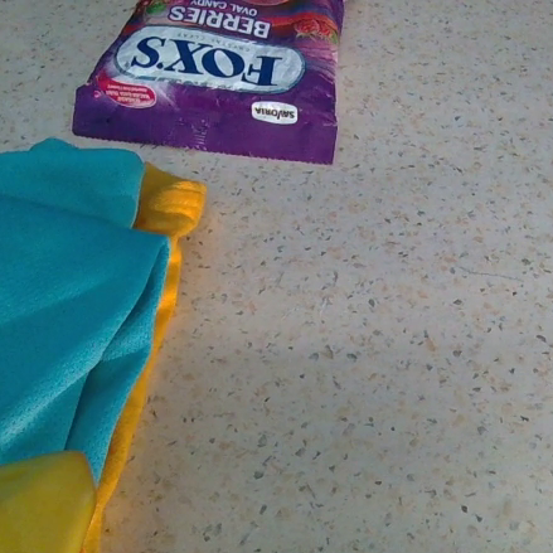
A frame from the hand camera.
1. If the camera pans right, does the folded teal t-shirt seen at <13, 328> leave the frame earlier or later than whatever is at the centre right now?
Earlier
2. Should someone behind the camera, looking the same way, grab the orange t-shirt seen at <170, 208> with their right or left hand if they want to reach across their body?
Right
